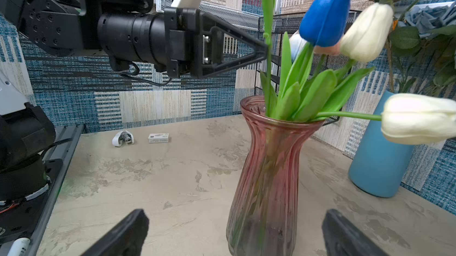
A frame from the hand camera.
[request] If rows were numbered upward starting from the bottom edge, which of the blue vase located at (380,162) or the pink vase located at (260,234) would be in a lower-numbered row?
[reply] The pink vase.
[request] If a robot cleared objects in order of distance from the camera, farthest first, would the blue vase located at (380,162) be cleared before the pink vase located at (260,234)?
[reply] Yes.
[request] To keep the blue vase located at (380,162) from colliding with the pink vase located at (260,234), which sideways direction in the image should it not be moved, left or right?
[reply] Left.
[request] Listing them left to right as the camera sees them, which should I name first, the pink vase located at (260,234) or the blue vase located at (380,162)?
[reply] The pink vase.
